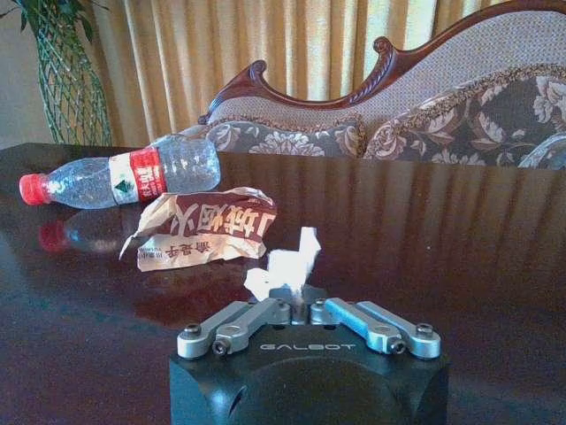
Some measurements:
Quick one: depth of the surface at x=545, y=82? [metres] No need to be exact. Answer in JSON.
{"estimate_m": 1.1}
Which is further into the scene, the surface at x=450, y=131 or the wrapper located at x=202, y=233? Answer in JSON.
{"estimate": "surface at x=450, y=131"}
does the surface at x=348, y=23 sit closer to the lens than the bottle located at x=124, y=173 does
Answer in JSON.
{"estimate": false}
So how far away from us is the surface at x=396, y=106 in this picture? [metres] No need to be exact. Answer in JSON.
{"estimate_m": 1.5}
How far into the scene is the surface at x=480, y=102, counting from the camera? [metres] No need to be exact. Answer in JSON.
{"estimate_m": 1.2}
Is the surface at x=24, y=104 less than 4 m out from the lens? Answer in JSON.
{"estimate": true}
